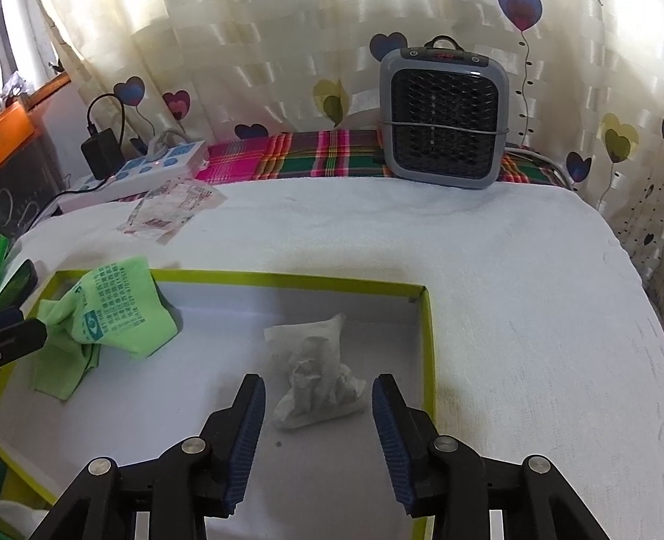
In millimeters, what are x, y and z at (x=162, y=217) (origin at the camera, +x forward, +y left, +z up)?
(263, 153, 51)

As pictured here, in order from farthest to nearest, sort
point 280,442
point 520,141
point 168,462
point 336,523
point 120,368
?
1. point 520,141
2. point 120,368
3. point 280,442
4. point 336,523
5. point 168,462

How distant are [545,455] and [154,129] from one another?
54.7cm

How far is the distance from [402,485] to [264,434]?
0.09 metres

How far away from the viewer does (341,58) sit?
33.1cm

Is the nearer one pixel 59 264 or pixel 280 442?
pixel 280 442

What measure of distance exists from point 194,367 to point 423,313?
12.7 cm

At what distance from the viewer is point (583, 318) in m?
0.17

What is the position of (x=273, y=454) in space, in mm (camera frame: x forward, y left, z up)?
(130, 27, -85)

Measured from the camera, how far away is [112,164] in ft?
1.20

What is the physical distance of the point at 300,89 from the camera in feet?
1.22

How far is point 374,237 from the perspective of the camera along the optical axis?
0.24 meters

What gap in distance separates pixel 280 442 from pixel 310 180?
0.25 metres

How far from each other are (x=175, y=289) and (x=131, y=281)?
3.0 cm

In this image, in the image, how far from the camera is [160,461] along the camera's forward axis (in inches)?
2.46

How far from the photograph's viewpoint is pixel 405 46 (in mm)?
300

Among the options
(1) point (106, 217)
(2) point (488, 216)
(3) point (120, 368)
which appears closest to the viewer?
(3) point (120, 368)

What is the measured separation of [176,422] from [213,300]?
75mm

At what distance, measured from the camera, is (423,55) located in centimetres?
22.3

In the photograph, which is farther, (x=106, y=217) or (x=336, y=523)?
(x=106, y=217)

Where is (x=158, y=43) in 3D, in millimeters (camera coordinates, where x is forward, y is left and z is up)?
(312, 226, 316)

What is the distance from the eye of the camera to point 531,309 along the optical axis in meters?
0.18

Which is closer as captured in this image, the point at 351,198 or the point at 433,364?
the point at 433,364
